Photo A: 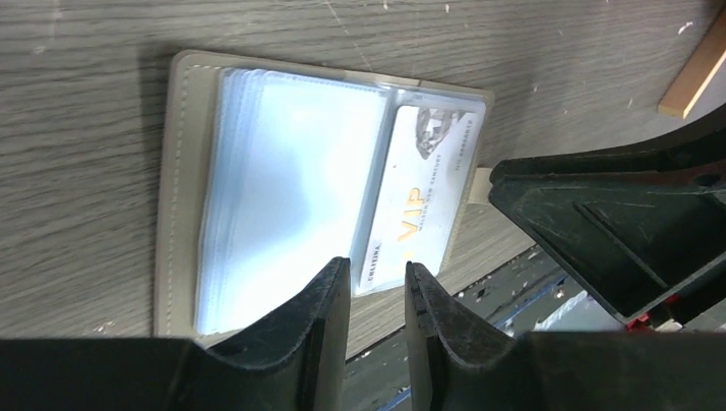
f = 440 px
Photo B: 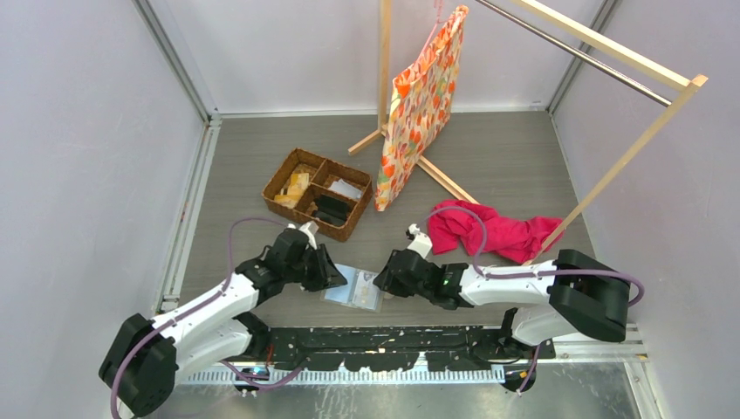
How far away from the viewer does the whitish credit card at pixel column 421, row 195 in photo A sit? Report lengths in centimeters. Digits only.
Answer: 20
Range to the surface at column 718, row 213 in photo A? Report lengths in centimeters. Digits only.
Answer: 16
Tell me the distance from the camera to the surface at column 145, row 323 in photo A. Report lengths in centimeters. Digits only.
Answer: 15
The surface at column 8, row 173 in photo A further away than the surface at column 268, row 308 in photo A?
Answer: No.
